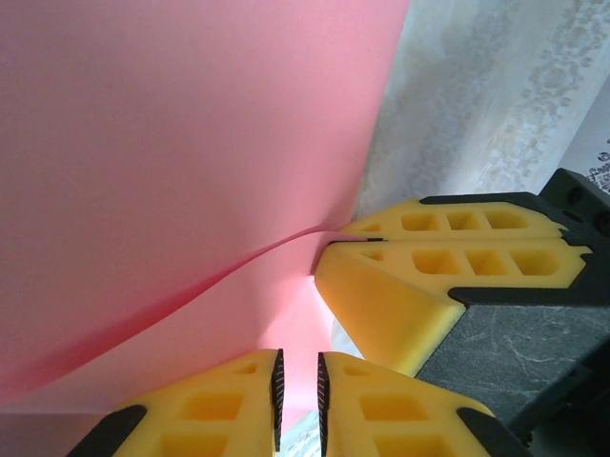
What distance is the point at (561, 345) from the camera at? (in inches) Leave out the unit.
3.3
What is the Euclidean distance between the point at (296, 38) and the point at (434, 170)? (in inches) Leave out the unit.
4.0
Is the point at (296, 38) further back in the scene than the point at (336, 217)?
No.
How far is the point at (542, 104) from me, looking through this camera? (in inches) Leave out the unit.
10.0
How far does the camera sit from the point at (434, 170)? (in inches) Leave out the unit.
6.0
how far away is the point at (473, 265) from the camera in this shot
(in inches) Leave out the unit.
3.8
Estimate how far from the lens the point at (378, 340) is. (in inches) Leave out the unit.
3.7
